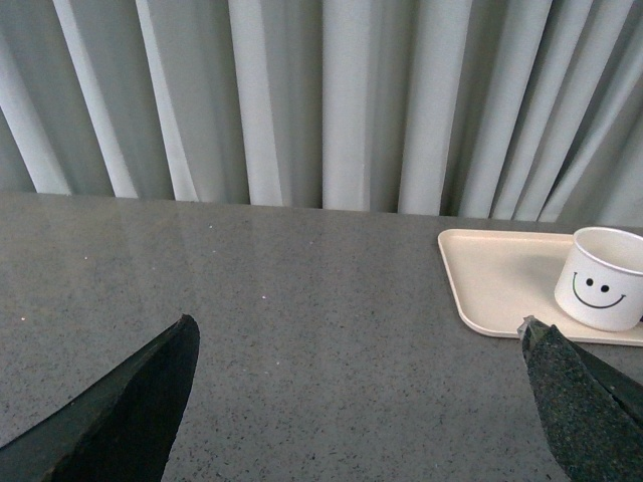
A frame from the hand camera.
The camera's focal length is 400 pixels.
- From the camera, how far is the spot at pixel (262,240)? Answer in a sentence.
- The range from the camera to the spot at pixel (262,240) is 24.3 inches.
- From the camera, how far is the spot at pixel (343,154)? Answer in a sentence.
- The range from the camera to the spot at pixel (343,154) is 25.6 inches.
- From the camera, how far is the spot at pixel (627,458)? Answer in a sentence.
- The range from the camera to the spot at pixel (627,458) is 2.7 inches.
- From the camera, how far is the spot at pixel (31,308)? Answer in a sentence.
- The range from the camera to the spot at pixel (31,308) is 18.6 inches.
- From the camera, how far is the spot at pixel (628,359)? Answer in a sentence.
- The range from the camera to the spot at pixel (628,359) is 16.0 inches.
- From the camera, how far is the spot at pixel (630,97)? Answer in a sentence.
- The range from the camera to the spot at pixel (630,97) is 21.3 inches.
